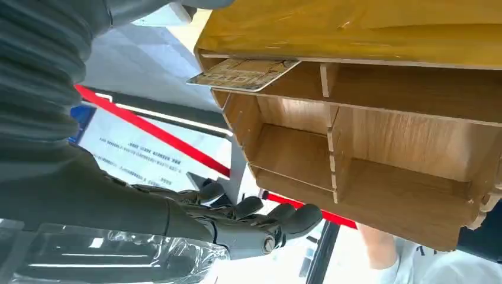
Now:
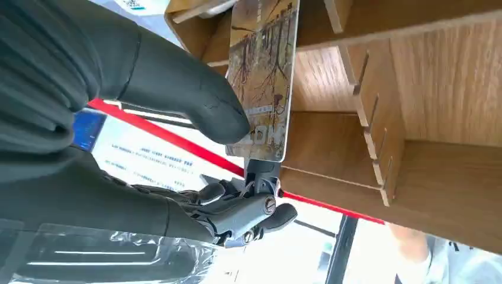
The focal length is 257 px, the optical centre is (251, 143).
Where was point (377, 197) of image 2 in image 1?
[330, 197]
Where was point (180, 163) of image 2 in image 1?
[169, 160]
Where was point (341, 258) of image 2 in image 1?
[321, 266]
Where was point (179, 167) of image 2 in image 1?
[167, 165]
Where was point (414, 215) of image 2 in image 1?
[357, 210]
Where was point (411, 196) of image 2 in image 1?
[357, 194]
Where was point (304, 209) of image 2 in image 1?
hidden
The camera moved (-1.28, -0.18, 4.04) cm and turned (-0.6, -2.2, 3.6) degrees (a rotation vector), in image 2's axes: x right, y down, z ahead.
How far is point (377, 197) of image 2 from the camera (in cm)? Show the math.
Same point in image 1: (330, 197)
Lens distortion: small
Without the rotation = (330, 197) rotated by (0.6, 2.2, -3.6) degrees = (344, 189)
Disparity in x = 344 - 377 = -33 px
Pixels from centre = 344 - 251 = 93 px
Depth = (focal length * move right - pixels from centre * move ahead) / disparity = (257 * (-1.28) - 93 * 4.04) / (-33) = (-328.96 - 375.72) / (-33) = -704.68 / (-33) = 21.4 cm
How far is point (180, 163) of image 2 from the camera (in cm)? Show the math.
Same point in image 1: (169, 160)
Lens distortion: small
Without the rotation = (169, 160) rotated by (0.6, 2.2, -3.6) degrees = (181, 162)
Disparity in x = 181 - 180 = 1 px, too small to triangulate
Depth ~ 357.7 cm
